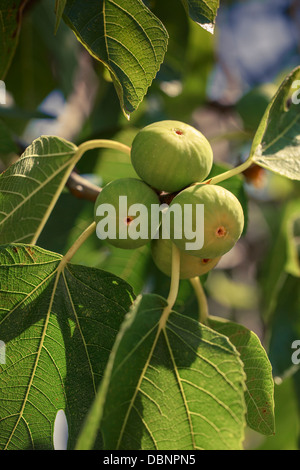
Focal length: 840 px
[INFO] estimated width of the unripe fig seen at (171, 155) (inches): 1.6
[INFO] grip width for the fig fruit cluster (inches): 3.0
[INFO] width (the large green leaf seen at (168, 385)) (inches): 2.8
